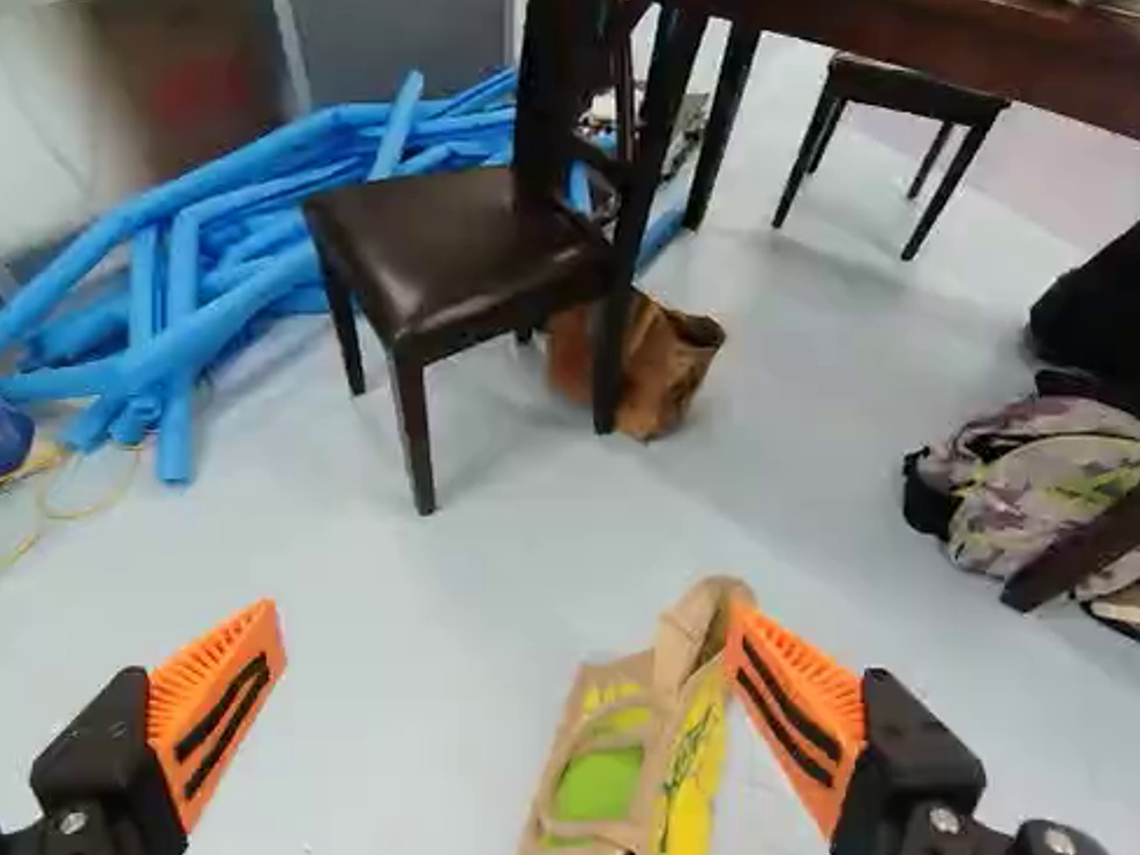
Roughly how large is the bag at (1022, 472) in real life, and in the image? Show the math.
True size ≈ 34.9 cm
Opposite edges: (934, 534), (1114, 409)
Size in the image = sqrt((1114 - 934)^2 + (534 - 409)^2) = 219 px
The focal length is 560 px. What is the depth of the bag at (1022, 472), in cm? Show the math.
Distance = focal length * true size / size in the image = 560 * 34.9 / 219 = 89.2 cm
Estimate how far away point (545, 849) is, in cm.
64.5
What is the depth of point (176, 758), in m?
0.122
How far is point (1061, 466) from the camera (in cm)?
84.1
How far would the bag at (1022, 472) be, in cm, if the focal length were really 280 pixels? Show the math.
Distance = focal length * true size / size in the image = 280 * 34.9 / 219 = 44.6 cm
